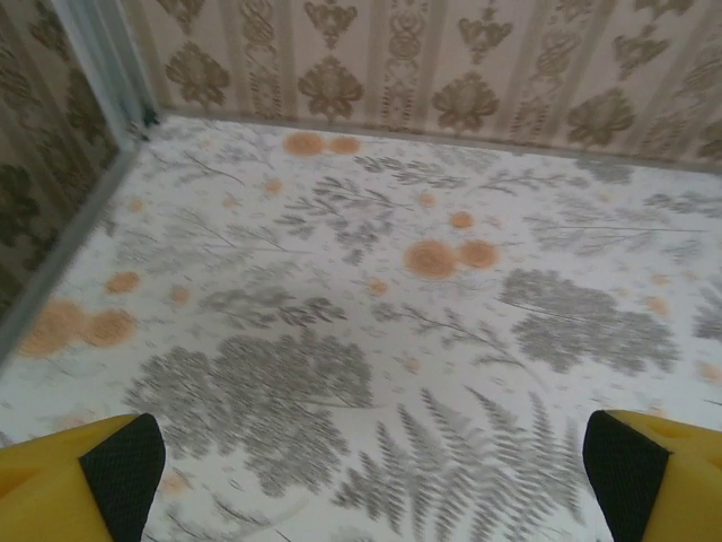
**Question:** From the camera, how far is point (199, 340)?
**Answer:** 30 centimeters

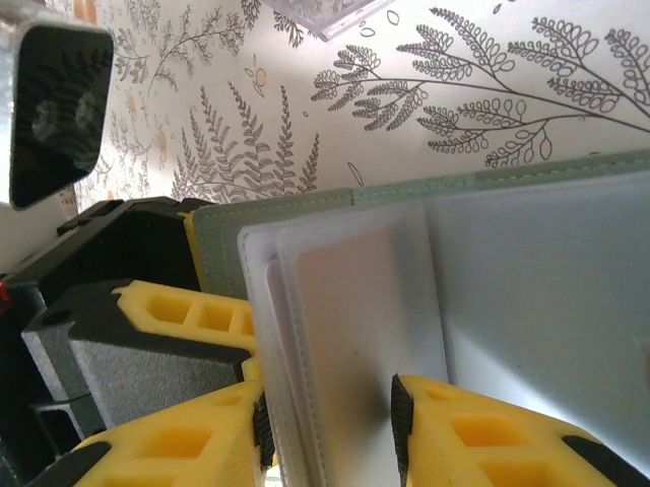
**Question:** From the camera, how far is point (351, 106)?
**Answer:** 13 centimeters

